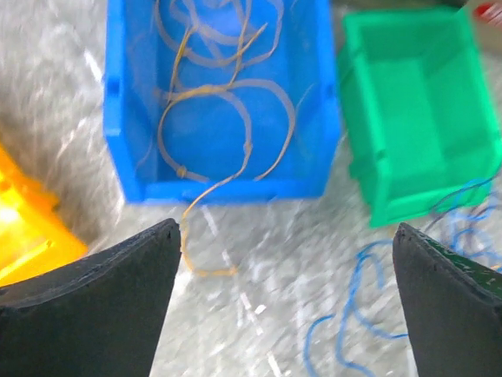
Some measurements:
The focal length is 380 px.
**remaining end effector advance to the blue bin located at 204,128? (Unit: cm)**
~18.0 centimeters

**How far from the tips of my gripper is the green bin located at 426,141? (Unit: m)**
~0.288 meters

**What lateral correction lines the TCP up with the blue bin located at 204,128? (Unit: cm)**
8.7 centimeters to the left

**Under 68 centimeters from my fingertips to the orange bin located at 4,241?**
Yes

